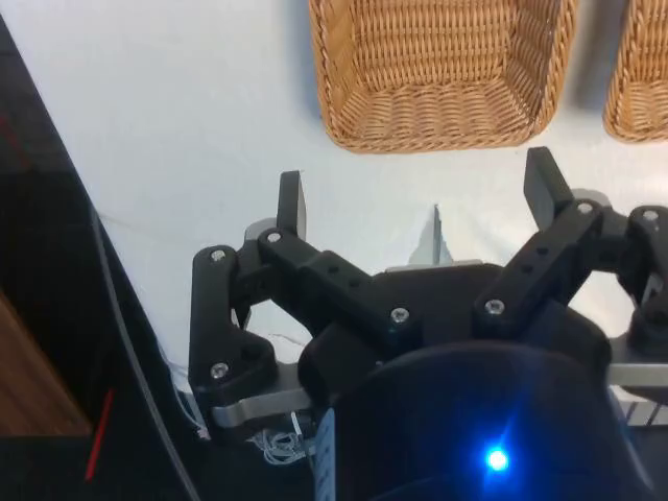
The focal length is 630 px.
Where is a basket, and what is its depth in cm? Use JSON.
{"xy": [438, 73], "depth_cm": 57.0}
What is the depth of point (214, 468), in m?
1.103
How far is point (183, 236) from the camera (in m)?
0.738
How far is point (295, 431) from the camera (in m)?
1.001
